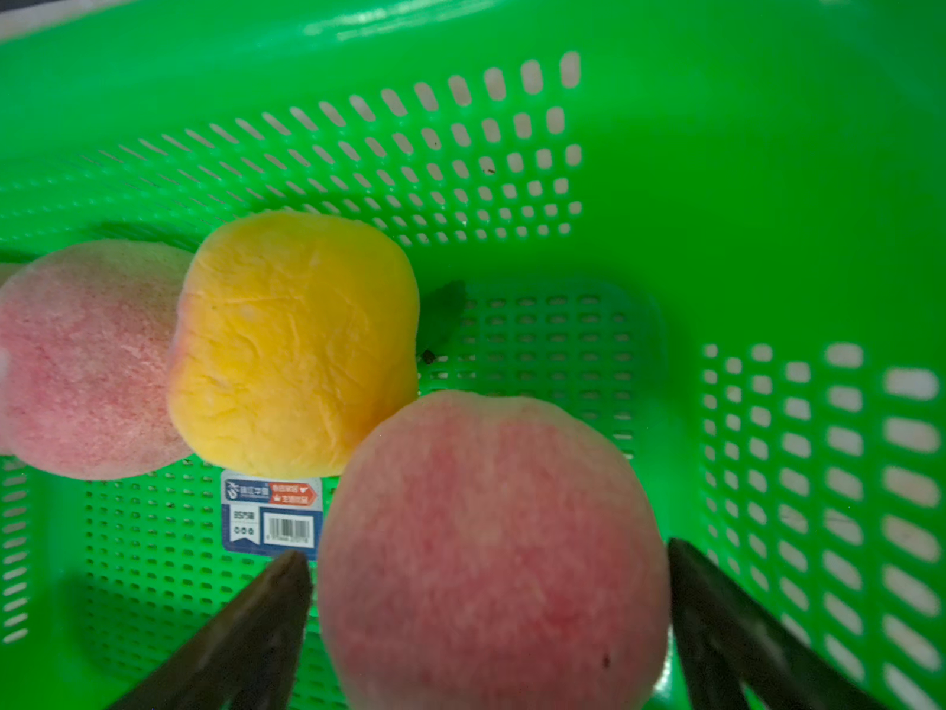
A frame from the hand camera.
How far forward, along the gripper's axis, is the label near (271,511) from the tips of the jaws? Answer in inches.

About 2.5 in.

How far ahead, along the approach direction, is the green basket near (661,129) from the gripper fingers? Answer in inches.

1.0 in or so.

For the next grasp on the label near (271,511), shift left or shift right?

Easy: left.

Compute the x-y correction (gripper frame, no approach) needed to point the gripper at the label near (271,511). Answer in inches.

Shift 3.8 in left and 2.1 in down.

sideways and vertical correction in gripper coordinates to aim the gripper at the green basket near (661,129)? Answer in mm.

Move 34 mm right and 88 mm up.

